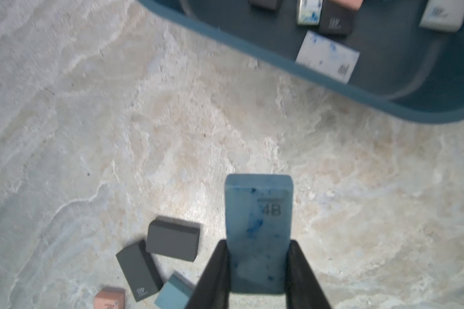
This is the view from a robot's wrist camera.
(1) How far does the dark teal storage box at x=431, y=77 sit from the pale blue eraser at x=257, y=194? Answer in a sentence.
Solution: The direct distance between the pale blue eraser at x=257, y=194 and the dark teal storage box at x=431, y=77 works out to 16.8 centimeters.
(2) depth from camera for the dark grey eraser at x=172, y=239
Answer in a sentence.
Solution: From where the picture was taken, the dark grey eraser at x=172, y=239 is about 19.8 centimeters away.
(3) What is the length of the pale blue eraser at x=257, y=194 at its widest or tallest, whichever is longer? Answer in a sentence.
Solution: The maximum extent of the pale blue eraser at x=257, y=194 is roughly 4.4 centimeters.
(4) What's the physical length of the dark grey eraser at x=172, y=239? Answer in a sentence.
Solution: Physically, the dark grey eraser at x=172, y=239 is about 4.6 centimeters in length.
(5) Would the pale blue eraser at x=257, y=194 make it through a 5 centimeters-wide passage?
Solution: yep
